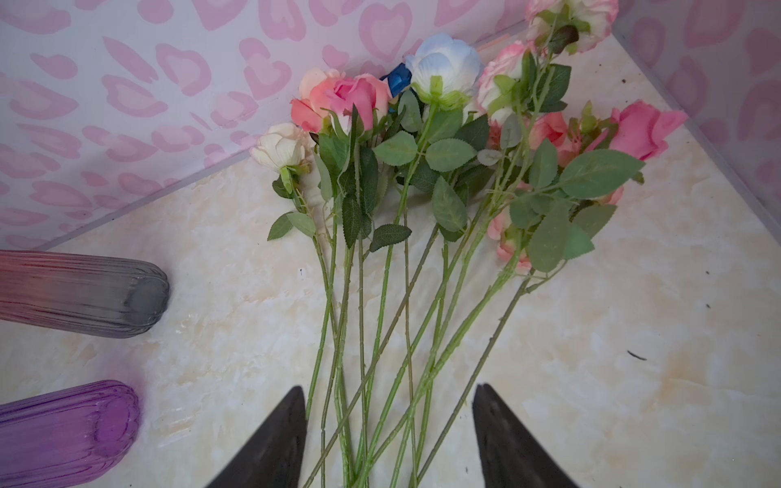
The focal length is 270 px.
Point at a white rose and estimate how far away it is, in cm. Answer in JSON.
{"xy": [446, 58], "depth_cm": 27.8}
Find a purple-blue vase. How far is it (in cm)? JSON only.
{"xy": [69, 431], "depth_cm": 32.6}
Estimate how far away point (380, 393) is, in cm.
29.3
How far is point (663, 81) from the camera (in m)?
0.355
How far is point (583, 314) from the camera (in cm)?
26.3
